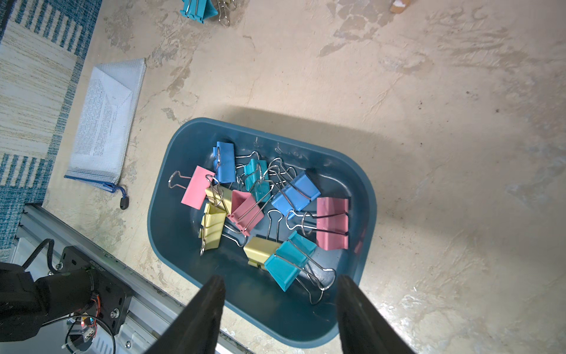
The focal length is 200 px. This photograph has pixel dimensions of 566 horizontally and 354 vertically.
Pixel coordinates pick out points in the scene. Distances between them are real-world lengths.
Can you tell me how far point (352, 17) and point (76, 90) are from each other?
613mm

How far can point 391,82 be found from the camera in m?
0.23

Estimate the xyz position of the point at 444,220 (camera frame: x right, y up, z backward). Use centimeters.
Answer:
(16.4, -4.2, -19.7)

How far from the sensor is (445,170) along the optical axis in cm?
20.1

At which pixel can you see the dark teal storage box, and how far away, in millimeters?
[370,199], 163 millimeters

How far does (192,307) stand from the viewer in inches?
2.86

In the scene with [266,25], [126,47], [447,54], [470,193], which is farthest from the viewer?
[126,47]

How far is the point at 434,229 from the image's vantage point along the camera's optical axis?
199 mm

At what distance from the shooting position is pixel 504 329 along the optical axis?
0.17 meters

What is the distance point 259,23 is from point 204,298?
0.35 metres

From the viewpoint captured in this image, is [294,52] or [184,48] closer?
[294,52]

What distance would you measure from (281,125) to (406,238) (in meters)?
0.19

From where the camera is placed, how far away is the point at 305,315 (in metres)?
0.20

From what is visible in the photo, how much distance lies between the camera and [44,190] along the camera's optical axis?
0.50 meters

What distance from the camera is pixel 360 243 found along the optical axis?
169 mm

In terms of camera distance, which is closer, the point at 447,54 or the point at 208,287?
the point at 208,287

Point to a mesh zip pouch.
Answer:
(106, 123)

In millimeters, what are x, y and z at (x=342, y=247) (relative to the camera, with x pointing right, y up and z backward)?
(68, -72, -213)

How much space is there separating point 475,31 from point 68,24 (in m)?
0.79
